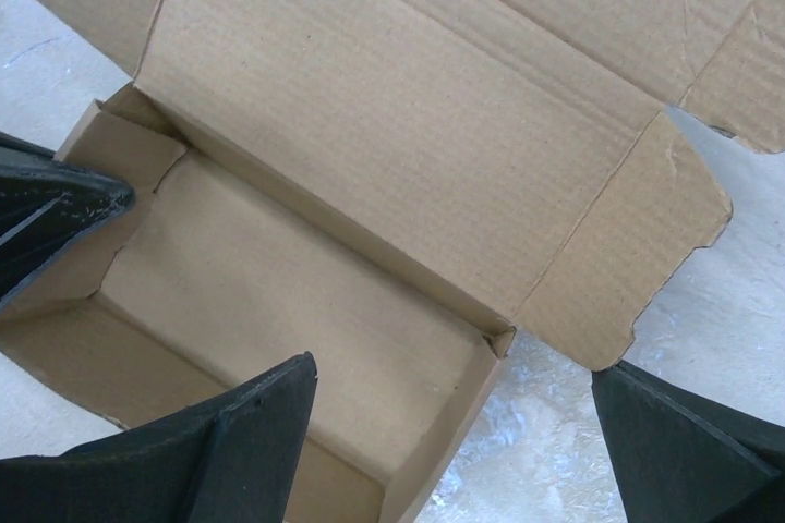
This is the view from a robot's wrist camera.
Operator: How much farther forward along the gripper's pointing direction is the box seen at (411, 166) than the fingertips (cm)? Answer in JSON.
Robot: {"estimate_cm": 5.2}
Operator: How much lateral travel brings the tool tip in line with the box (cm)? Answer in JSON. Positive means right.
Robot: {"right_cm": -1.4}
